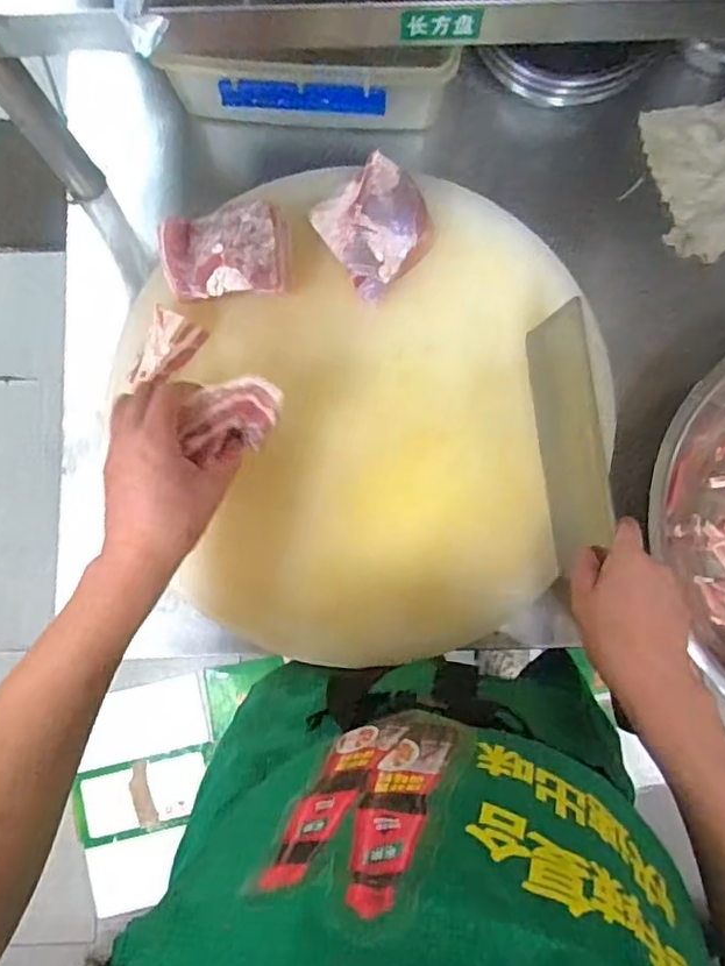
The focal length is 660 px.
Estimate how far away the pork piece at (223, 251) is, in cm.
58.9
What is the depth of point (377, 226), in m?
0.58
